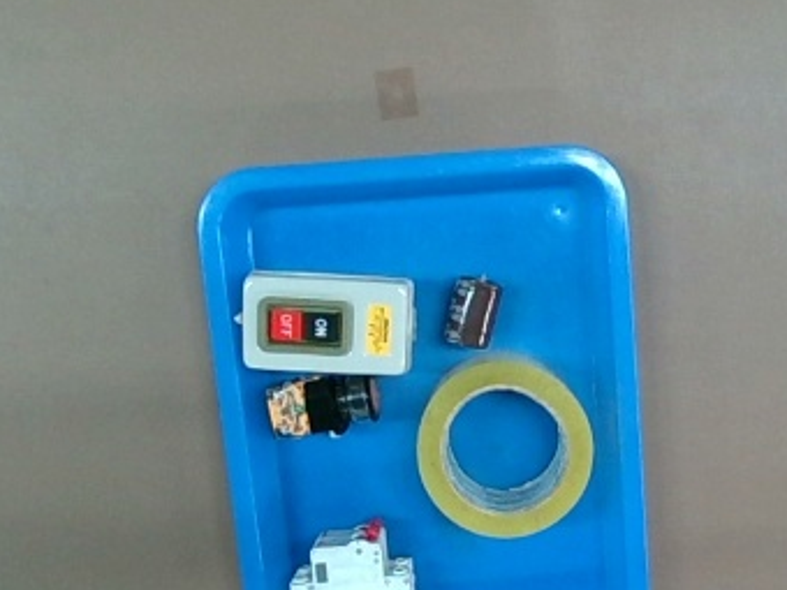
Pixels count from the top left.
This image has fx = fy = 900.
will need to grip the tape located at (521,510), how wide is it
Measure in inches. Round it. I'd estimate 4 in.
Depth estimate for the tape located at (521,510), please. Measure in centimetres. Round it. The depth is 57 cm.
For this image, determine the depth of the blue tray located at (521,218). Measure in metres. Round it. Its depth is about 0.58 m.
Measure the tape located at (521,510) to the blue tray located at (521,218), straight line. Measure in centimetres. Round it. I'd say 19 cm.
